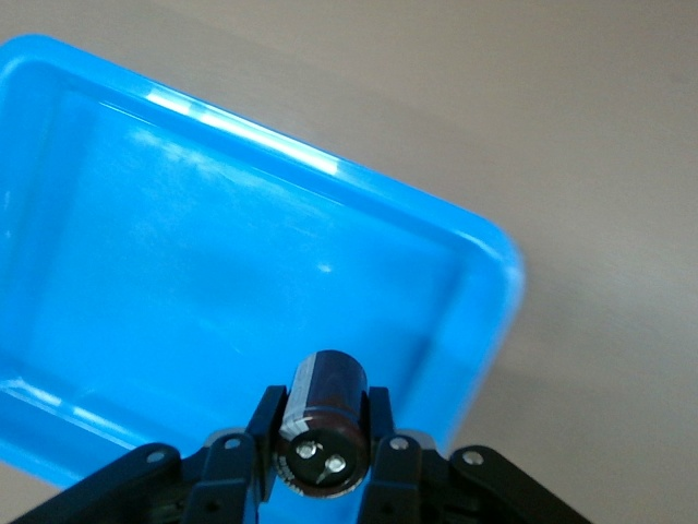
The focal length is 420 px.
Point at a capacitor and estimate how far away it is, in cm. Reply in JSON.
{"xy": [323, 452], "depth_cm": 12.1}
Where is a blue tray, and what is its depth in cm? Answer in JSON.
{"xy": [188, 250], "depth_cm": 27.2}
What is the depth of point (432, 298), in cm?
26.3
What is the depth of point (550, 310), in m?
0.257
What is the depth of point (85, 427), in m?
0.294
